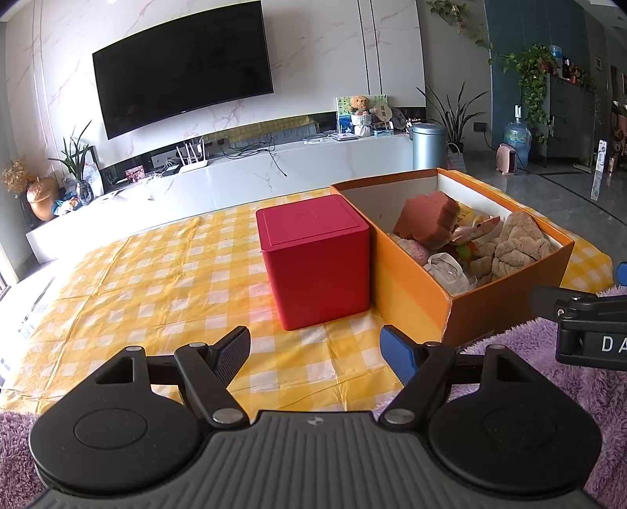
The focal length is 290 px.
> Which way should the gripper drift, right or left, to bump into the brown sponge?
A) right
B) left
A) right
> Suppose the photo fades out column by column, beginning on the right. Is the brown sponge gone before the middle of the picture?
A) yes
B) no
A) yes
